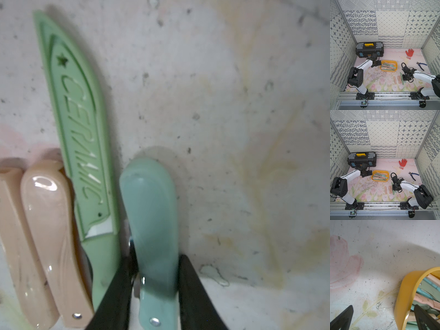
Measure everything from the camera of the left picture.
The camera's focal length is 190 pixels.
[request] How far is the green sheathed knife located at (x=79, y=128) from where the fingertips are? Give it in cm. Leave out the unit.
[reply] 7
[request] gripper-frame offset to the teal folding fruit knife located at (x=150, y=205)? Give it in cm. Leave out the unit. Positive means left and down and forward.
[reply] 0, -4, 0
